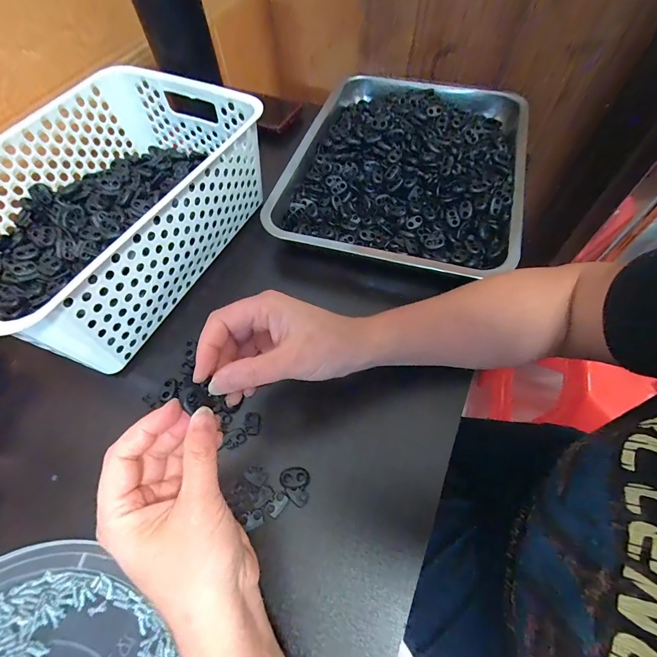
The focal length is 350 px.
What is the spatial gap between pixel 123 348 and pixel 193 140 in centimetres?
29.1

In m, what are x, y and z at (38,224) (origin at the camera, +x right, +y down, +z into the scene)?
(-0.304, -0.109, 0.365)

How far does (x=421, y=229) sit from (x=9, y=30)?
486mm

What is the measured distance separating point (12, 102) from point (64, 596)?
0.497 m

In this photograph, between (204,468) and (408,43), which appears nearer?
(204,468)

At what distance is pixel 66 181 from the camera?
1.331 ft

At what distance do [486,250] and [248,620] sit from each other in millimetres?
361

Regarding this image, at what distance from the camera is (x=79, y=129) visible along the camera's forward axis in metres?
0.405

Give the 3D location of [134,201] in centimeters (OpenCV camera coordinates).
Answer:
(-20.7, -13.5, 37.1)

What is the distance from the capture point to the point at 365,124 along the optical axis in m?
0.457

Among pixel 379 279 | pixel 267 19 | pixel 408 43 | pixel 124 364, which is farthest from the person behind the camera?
pixel 267 19

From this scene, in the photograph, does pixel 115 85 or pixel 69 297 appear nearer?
pixel 69 297

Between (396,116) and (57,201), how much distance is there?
416mm

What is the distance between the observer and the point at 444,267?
0.335 meters

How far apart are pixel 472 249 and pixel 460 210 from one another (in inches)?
2.14

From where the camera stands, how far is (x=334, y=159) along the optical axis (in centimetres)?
43.7

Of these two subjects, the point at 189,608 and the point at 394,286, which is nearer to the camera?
the point at 189,608

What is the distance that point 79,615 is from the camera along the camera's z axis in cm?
23.1

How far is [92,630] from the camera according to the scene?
0.749 feet

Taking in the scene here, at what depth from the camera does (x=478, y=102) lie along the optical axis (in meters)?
0.614

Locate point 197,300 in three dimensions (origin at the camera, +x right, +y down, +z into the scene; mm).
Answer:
(-148, -31, 391)

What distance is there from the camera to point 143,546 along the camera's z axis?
0.176m

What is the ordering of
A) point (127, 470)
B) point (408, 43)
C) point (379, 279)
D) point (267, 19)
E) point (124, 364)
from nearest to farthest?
point (127, 470)
point (124, 364)
point (379, 279)
point (408, 43)
point (267, 19)
